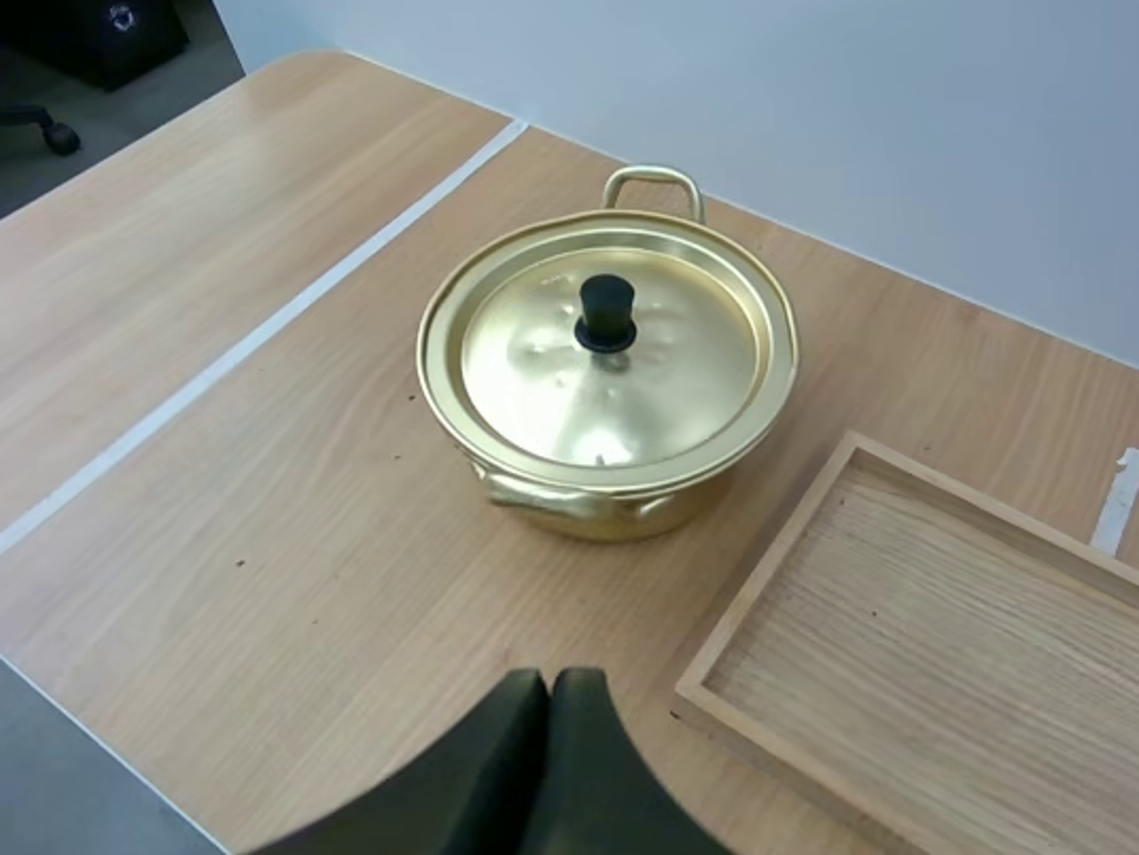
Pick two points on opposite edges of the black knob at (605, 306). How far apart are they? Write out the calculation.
Real size ≈ 3.3 cm
Edges: (605, 274), (605, 353)
Apparent size = 353 − 274 = 79 px
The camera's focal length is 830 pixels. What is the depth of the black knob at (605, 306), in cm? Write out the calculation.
Depth = focal length × real size ÷ apparent size = 830 × 3.3 ÷ 79 = 34.7 cm
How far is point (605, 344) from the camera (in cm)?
35.8
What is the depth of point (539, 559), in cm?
38.8
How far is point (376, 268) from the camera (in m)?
0.503
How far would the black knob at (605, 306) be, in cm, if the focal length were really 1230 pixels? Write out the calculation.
Depth = focal length × real size ÷ apparent size = 1230 × 3.3 ÷ 79 = 51.4 cm
